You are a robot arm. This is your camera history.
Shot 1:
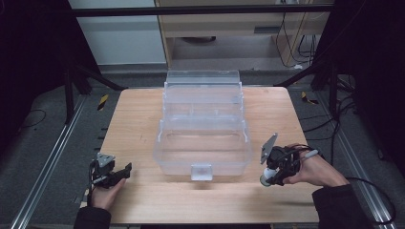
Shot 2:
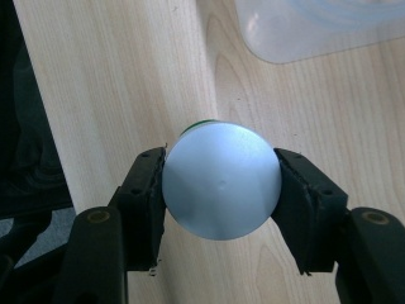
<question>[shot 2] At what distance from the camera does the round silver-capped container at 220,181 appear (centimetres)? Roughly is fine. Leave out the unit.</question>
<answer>9</answer>
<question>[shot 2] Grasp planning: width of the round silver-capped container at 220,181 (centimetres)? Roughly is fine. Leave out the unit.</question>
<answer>4</answer>
